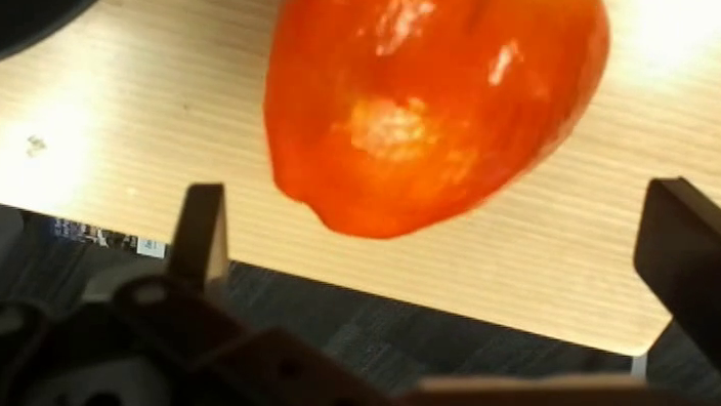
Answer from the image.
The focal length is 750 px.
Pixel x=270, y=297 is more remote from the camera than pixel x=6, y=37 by 1307 mm.
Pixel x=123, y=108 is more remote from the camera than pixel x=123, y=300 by 131 mm.
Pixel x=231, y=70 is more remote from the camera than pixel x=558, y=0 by 71 mm.
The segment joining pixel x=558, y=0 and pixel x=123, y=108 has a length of 144 mm.
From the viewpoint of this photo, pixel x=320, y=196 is 177 mm away.
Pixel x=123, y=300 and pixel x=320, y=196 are 74 mm apart.
